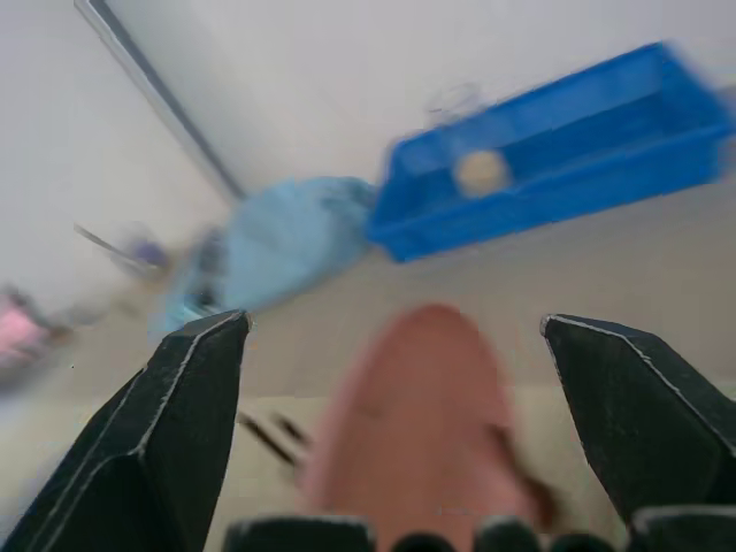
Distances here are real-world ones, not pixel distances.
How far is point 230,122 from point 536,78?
47.0 centimetres

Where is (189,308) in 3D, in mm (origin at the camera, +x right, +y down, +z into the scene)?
(-247, 46, 647)

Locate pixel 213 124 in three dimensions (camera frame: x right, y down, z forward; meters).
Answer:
(-0.247, -0.253, 0.750)

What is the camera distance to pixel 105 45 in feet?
2.232

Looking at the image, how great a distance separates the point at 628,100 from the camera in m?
0.532

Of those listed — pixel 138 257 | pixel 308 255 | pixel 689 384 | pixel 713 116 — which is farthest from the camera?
pixel 138 257

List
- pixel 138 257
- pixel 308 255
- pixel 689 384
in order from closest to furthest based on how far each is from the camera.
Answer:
1. pixel 689 384
2. pixel 308 255
3. pixel 138 257

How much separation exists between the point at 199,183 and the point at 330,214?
352mm

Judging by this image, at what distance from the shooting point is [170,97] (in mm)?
731

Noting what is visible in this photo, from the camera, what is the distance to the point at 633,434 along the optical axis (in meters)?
0.072

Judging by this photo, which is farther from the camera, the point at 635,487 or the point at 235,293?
the point at 235,293

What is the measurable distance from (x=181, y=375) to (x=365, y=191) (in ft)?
1.789

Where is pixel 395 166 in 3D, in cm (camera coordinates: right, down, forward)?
(4.6, -15.3, 62.8)

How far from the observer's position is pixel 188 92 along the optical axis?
28.50 inches

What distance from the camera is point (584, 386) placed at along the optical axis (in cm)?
8.6

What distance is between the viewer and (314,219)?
615 mm

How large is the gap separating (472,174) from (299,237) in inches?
9.66

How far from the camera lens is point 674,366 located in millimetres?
68

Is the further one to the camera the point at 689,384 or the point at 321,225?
the point at 321,225

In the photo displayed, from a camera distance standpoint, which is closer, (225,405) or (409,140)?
(225,405)

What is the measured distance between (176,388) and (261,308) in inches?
22.11

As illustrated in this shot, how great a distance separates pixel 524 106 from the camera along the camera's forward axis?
56.0cm

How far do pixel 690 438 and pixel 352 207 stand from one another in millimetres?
534
